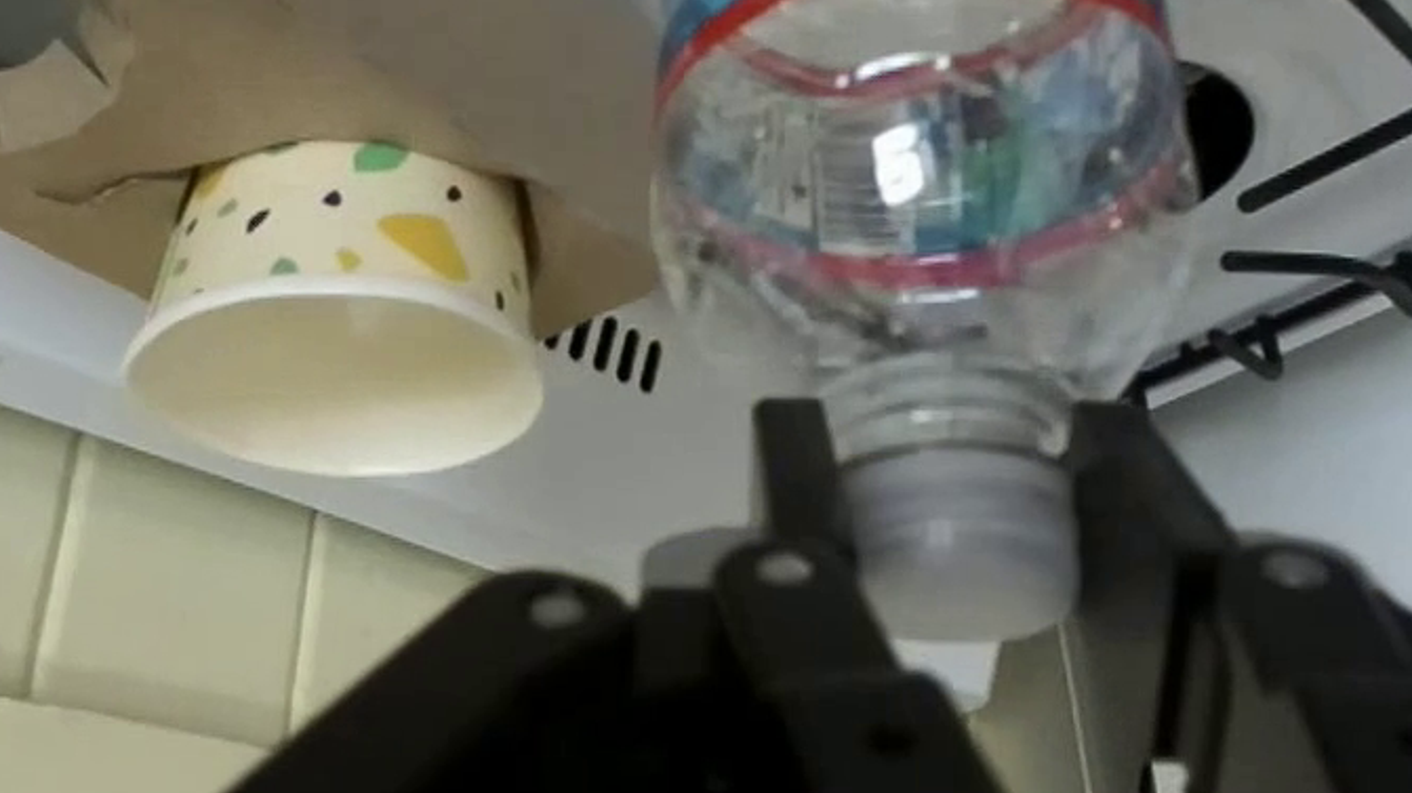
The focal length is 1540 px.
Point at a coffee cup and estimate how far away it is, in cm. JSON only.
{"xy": [348, 232], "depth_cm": 30.8}
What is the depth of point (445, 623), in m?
0.118
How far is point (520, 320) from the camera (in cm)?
32.6
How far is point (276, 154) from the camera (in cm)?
32.3
